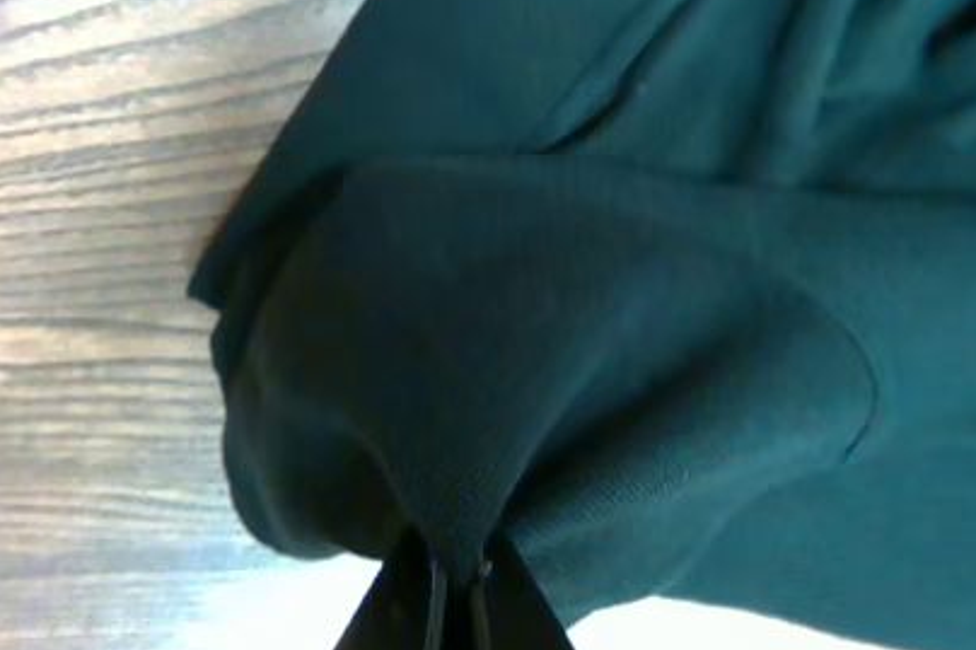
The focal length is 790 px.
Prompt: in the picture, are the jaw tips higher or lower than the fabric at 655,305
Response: lower

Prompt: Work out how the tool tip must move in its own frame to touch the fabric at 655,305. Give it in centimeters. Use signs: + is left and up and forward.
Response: -5.2, -2.6, 11.5

